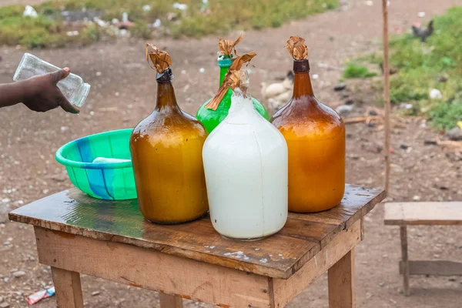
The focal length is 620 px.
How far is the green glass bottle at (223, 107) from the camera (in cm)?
188.7
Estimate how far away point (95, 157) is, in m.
1.950
